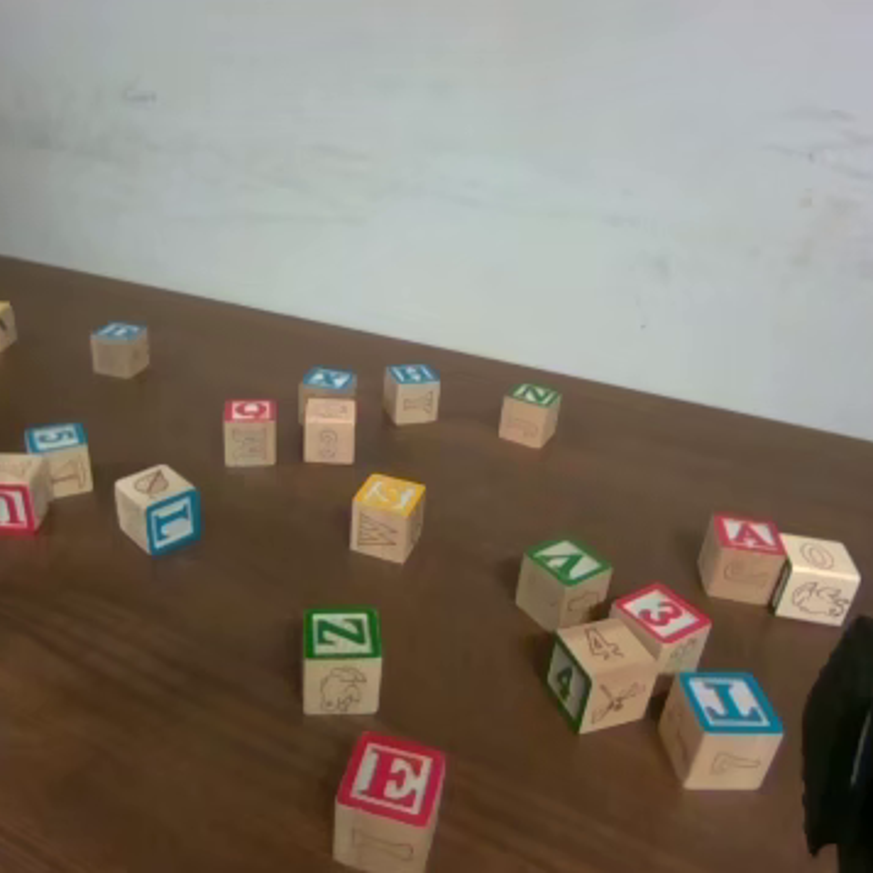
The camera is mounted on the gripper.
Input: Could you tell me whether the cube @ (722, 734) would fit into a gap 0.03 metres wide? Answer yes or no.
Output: No.
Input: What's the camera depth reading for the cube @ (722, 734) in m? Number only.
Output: 0.283
